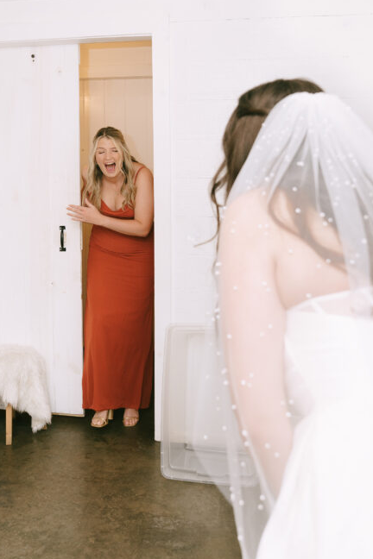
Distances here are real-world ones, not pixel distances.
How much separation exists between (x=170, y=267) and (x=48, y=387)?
107 cm

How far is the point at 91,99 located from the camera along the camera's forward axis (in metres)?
4.46

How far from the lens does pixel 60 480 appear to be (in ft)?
9.56

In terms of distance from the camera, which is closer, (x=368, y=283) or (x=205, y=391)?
(x=368, y=283)

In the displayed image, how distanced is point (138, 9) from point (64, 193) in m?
1.07

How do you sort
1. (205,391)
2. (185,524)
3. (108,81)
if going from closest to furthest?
1. (205,391)
2. (185,524)
3. (108,81)

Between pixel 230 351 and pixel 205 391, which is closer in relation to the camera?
pixel 230 351

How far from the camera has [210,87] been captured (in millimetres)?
3068

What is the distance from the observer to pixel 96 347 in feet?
11.3

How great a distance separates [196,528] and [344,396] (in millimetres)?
1555

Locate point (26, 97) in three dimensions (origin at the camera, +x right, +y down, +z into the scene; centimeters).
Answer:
(-89, -101, 338)

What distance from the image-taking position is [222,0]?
9.85ft

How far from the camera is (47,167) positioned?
3.43m

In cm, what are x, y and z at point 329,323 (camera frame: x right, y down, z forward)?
(27, 8, 123)

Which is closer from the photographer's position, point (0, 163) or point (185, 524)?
point (185, 524)

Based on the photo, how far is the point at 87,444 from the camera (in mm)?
3304

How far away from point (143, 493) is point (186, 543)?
1.36ft

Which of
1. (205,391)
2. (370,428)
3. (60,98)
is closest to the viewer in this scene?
(370,428)

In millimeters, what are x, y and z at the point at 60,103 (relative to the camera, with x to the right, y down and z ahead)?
(-699, -976, 3370)

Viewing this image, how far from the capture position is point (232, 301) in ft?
3.96

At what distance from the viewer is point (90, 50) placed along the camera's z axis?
4.34 meters

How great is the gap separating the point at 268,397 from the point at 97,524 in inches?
63.4

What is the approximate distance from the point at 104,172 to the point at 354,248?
2369 millimetres
